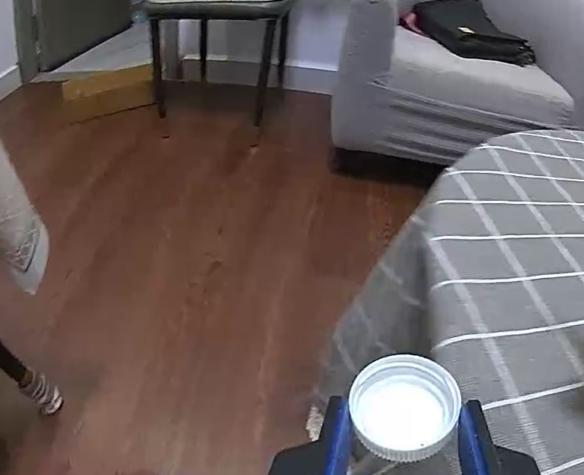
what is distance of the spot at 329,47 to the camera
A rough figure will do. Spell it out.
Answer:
one hundred sixty centimetres
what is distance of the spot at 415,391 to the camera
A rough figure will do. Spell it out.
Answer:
twelve centimetres
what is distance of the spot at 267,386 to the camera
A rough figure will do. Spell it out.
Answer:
seventy-four centimetres
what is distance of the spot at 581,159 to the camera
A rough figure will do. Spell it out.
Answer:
thirty-three centimetres
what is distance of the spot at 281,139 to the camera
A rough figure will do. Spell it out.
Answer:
one hundred thirty-eight centimetres
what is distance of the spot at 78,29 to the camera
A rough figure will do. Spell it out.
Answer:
two hundred eleven centimetres
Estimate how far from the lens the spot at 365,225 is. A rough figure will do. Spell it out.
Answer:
one hundred eight centimetres
